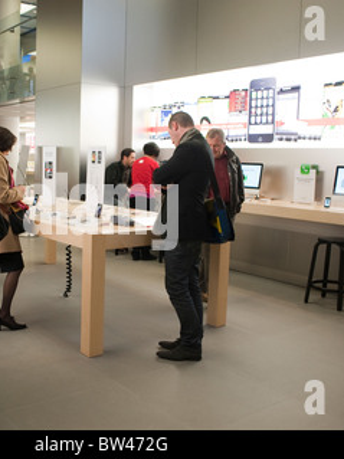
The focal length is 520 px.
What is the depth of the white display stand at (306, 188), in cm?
560.2
